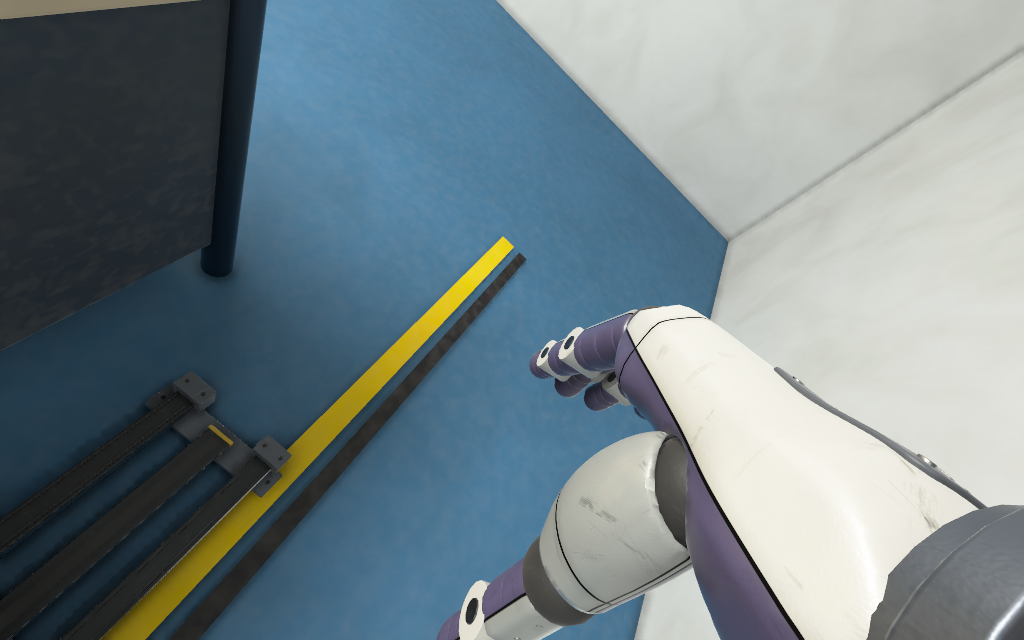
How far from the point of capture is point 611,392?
21.3cm

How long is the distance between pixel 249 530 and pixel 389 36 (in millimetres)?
1998

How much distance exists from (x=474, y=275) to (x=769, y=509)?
153.6 cm

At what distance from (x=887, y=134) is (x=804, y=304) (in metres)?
1.256

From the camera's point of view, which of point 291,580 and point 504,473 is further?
point 504,473

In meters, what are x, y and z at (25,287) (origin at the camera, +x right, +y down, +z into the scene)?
(-0.753, -0.050, 0.689)

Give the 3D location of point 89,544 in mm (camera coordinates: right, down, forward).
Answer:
(-735, 391, 774)

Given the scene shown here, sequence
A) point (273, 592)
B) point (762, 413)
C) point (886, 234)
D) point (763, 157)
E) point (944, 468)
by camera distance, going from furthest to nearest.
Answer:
point (763, 157)
point (886, 234)
point (944, 468)
point (273, 592)
point (762, 413)

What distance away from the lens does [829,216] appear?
218.3 cm

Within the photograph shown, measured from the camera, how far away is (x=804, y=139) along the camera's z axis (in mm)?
2464

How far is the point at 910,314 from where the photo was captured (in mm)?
1361

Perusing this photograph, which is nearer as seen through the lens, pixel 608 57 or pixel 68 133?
pixel 68 133

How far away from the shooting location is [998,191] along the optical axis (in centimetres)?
144.8

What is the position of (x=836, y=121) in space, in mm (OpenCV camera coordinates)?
(1719, -1051, 2357)

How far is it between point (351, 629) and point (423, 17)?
2497 mm

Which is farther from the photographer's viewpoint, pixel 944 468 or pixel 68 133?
pixel 944 468

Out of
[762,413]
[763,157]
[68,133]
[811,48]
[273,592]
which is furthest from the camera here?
[763,157]

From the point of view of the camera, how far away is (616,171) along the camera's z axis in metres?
2.568

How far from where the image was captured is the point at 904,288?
57.39 inches

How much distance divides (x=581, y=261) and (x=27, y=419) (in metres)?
1.731

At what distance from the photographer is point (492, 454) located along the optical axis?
1.307 meters

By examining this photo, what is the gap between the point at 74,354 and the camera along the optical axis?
35.50 inches

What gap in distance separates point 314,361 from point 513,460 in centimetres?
63.1
